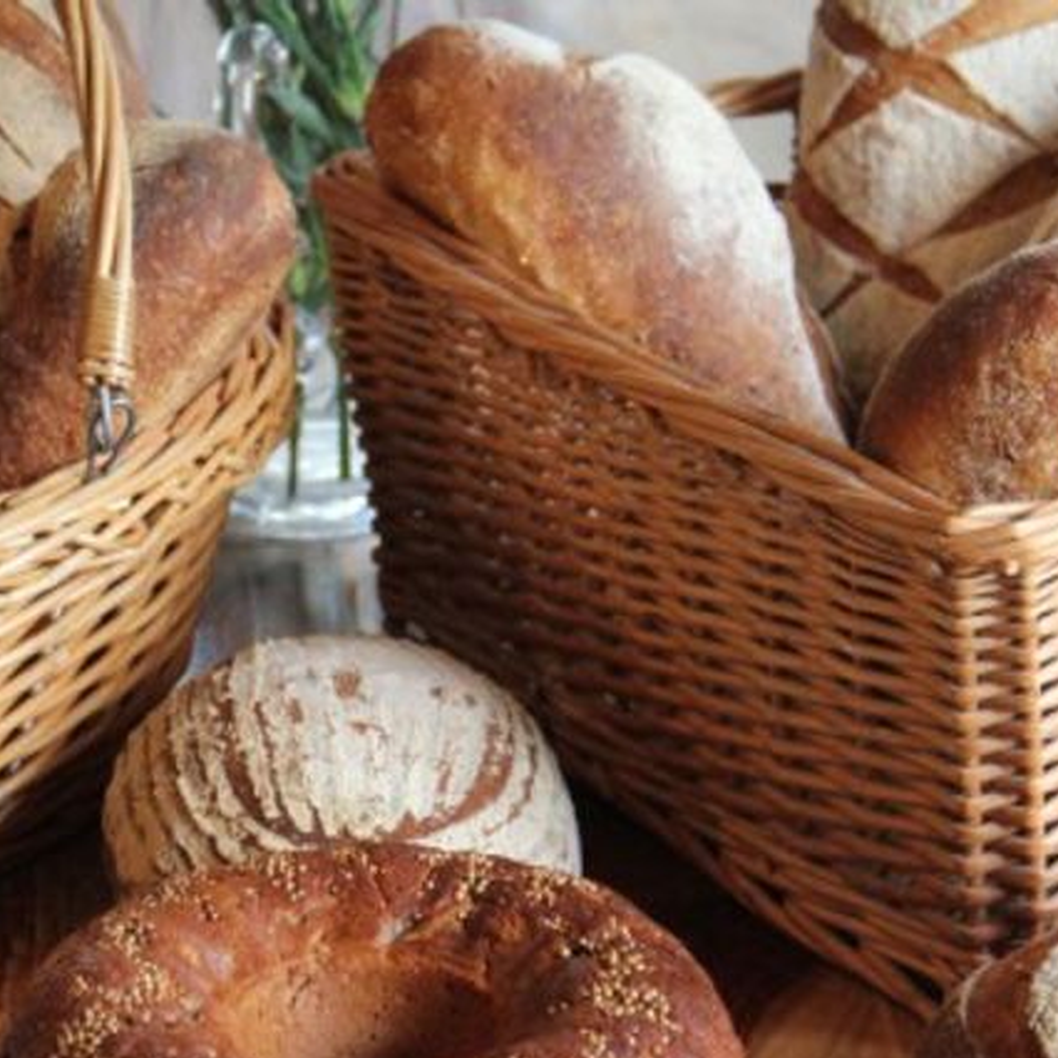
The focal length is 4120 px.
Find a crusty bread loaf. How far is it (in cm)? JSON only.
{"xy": [609, 202], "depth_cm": 165.4}
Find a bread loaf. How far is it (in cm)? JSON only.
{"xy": [336, 761], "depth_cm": 164.4}
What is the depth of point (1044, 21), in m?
1.81
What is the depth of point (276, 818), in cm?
162.5
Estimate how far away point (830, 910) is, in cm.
165.6
